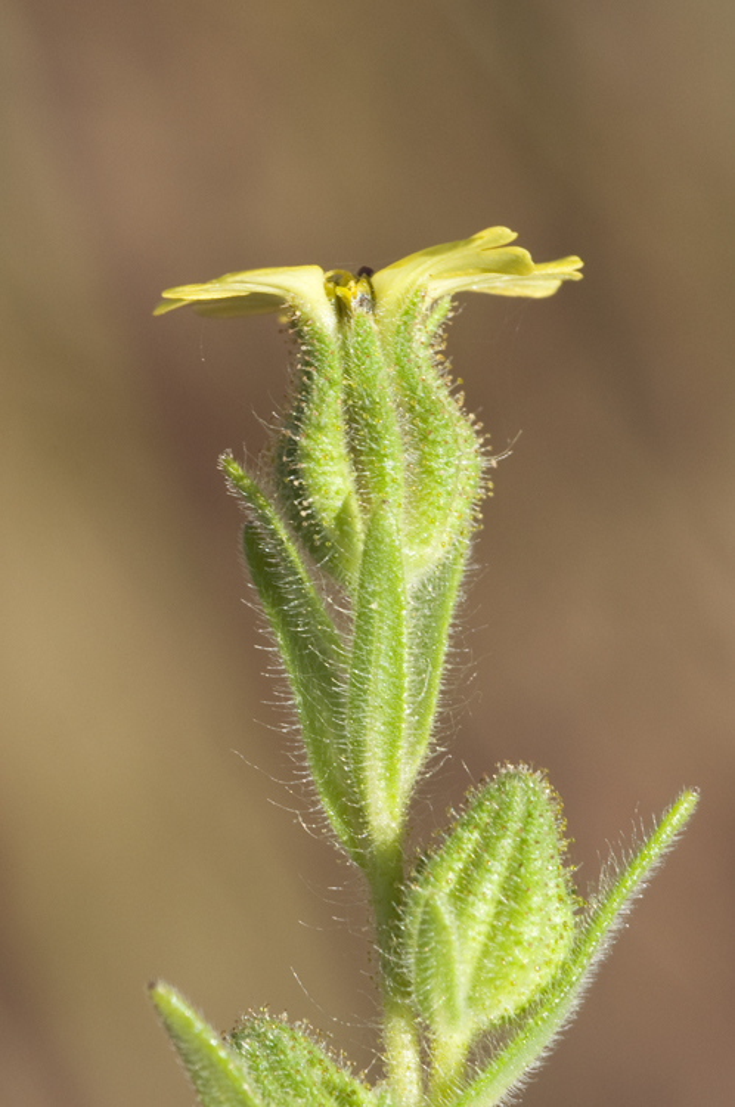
> How far apart, point to point, are the yellow petal located at (x=471, y=270) and the green leaf located at (x=301, y=651)? In inches, please.
0.5 in.
> For the log: distance between point (x=453, y=890) and point (x=514, y=796)? In inches, please.
0.1 in.
> Find the distance between the green leaf located at (x=301, y=651) and the camera. In inches, please.
1.8 in.
> What distance is the yellow petal located at (x=471, y=270) from the camera at? In inches, please.
1.8 in.
> Let me know the depth of point (x=416, y=411). In inches, please.
1.7 in.
> Let me know the depth of point (x=514, y=796). In inches, please.
1.6 in.
> From this vantage point, how far off is point (x=453, y=890)? In inches, please.
1.6 in.
> point (x=365, y=749) further than 0.7 in from cam
Yes.
